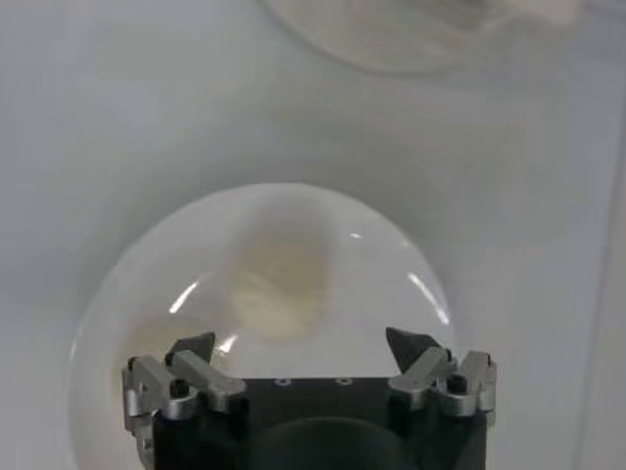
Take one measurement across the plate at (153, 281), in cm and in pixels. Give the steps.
True size ≈ 27.5 cm
Edges: (70, 367), (413, 245)
Size in the image = √((413 - 70)² + (367 - 245)²) = 364 px
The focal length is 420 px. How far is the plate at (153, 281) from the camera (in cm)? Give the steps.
Depth = focal length × true size / size in the image = 420 × 27.5 / 364 = 31.7 cm
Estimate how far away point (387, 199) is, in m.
0.369
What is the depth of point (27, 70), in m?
0.299
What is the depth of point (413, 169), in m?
0.375
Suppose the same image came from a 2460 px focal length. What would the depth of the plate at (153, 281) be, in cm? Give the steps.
Depth = focal length × true size / size in the image = 2460 × 27.5 / 364 = 185.9 cm
